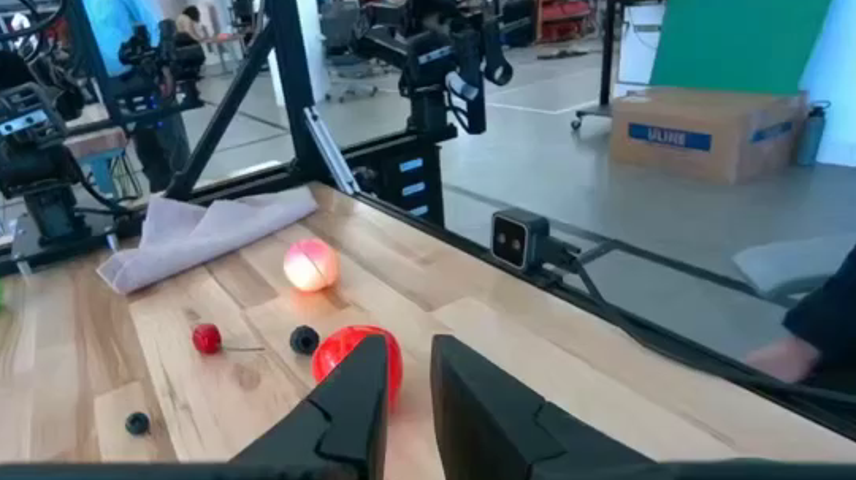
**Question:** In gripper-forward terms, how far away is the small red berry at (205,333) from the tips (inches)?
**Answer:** 10.7 in in the pointing direction.

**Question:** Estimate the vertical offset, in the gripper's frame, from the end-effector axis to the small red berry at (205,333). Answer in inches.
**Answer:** It's 5.1 in down.

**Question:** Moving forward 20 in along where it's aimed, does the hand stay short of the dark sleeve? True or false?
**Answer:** False

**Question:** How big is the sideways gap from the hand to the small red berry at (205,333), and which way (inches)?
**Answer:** Should be 5.6 in to the left.

